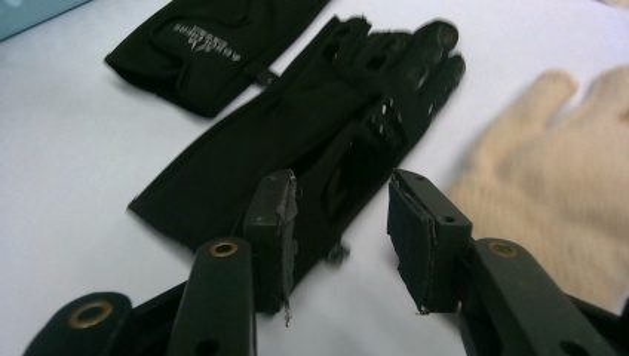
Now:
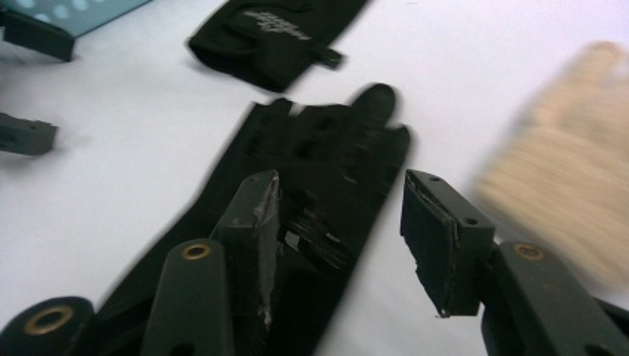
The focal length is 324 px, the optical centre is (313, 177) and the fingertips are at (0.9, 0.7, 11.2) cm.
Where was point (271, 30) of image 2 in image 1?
[201, 49]
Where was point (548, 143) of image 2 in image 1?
[481, 192]
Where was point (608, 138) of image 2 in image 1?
[544, 190]
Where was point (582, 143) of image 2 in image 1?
[515, 194]
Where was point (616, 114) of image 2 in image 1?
[554, 162]
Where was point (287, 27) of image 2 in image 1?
[218, 45]
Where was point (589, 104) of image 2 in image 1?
[531, 146]
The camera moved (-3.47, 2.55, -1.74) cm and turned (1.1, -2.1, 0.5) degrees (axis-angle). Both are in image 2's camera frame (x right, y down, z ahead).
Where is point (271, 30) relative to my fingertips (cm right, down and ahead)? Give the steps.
Match in image 1: (201, 49)
Lens distortion: small
Corrected for the turn = (201, 49) rotated by (-1.1, 2.1, -0.5) degrees = (214, 59)
Shift in x = 214 - 271 = -57 px
Pixels from centre = 214 - 313 = -99 px
Depth = (focal length * move right - pixels from centre * move ahead) / shift = (324 * (-3.47) - (-99) * (-1.74)) / (-57) = (-1124.28 - 172.26) / (-57) = -1296.54 / (-57) = 22.7 cm
Right of the camera = (x - centre x) * depth / focal length = (271 - 313) * 22.7 / 324 = -2.9 cm
Down from the camera = (y - centre y) * depth / focal length = (30 - 177) * 22.7 / 324 = -10.3 cm
From the fingertips = (right, down, depth) - fingertips = (-2.9, -10.3, 22.7) - (0.9, 0.7, 11.2) = (-3.8, -11.0, 11.5) cm
Is that point where the fingertips would close? no
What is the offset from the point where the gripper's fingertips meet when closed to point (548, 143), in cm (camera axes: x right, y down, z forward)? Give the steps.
Match in image 1: (481, 192)
Lens distortion: small
Corrected for the turn = (481, 192) rotated by (-1.1, 2.1, -0.5) degrees = (497, 197)
Shift in y = 197 - 143 = 54 px
Pixels from centre = 197 - 177 = 20 px
Depth = (focal length * move down - pixels from centre * move ahead) / shift = (324 * 2.55 - 20 * (-1.74)) / 54 = (826.2 - (-34.8)) / 54 = 861 / 54 = 15.9 cm
Right of the camera = (x - centre x) * depth / focal length = (548 - 313) * 15.9 / 324 = 11.5 cm
Down from the camera = (y - centre y) * depth / focal length = (143 - 177) * 15.9 / 324 = -1.7 cm
From the fingertips = (right, down, depth) - fingertips = (11.5, -1.7, 15.9) - (0.9, 0.7, 11.2) = (10.6, -2.4, 4.7) cm
Is that point where the fingertips would close? no
